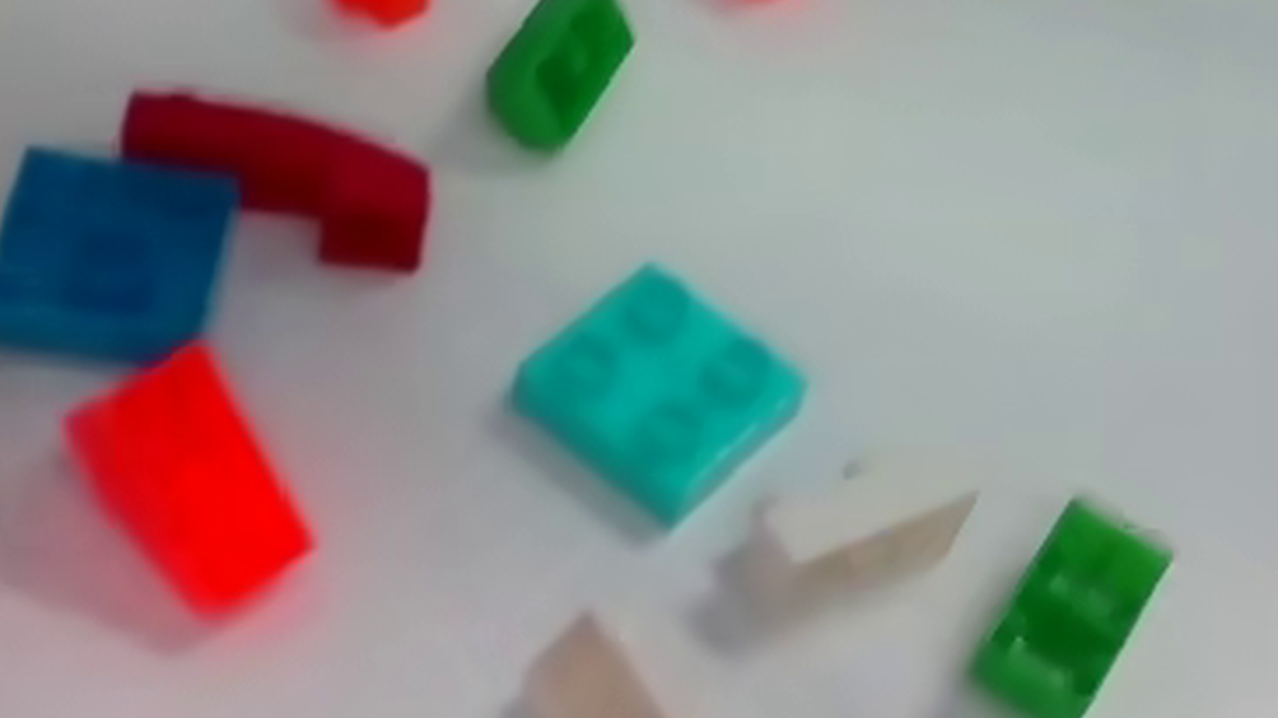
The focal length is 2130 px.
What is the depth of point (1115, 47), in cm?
39.4
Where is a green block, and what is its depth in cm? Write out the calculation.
Position in the image: (1059, 635)
Endpoints: (1020, 587), (1122, 648)
Size in pixels = sqrt((1122 - 1020)^2 + (648 - 587)^2) = 119 px
True size ≈ 1.5 cm
Depth = focal length * true size / size in pixels = 2130 * 1.5 / 119 = 26.8 cm
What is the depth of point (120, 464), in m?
0.282
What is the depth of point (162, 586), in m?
0.285
